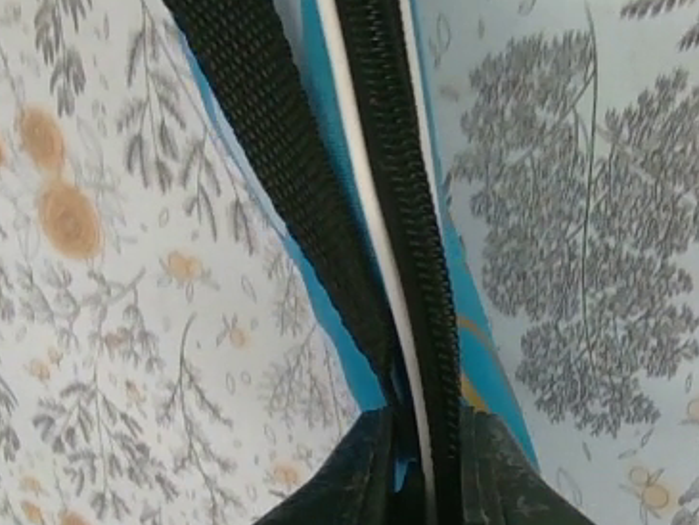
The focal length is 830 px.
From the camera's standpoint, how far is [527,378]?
32.6cm

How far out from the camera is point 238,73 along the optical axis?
133mm

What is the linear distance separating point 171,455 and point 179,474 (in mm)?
13

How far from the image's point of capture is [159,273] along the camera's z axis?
40.7cm

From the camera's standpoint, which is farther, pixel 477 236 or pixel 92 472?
pixel 92 472

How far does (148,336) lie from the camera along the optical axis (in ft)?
1.40

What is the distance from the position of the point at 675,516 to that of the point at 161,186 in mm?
264

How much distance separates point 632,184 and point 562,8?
2.48 inches

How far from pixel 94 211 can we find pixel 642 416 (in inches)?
10.62

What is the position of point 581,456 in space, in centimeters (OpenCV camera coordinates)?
(9.6, 8.0, 32.8)

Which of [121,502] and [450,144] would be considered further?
[121,502]

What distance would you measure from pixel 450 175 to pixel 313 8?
7.23 inches

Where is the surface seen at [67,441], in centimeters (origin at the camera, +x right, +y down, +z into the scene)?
(-16.3, 10.6, 49.9)

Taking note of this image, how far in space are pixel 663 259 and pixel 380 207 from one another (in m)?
0.19

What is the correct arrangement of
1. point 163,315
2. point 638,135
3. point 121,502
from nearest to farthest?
1. point 638,135
2. point 163,315
3. point 121,502

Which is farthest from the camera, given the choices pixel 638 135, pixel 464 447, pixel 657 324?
pixel 657 324

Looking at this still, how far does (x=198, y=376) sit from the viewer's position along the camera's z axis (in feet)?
1.38

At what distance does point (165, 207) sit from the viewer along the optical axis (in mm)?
388

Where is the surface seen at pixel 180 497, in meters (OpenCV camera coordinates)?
(-0.093, 0.132, 0.468)

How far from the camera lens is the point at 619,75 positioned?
26.7 centimetres

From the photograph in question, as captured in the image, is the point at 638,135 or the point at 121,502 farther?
the point at 121,502

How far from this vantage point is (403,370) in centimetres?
12.6

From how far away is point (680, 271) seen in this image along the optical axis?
0.28 meters
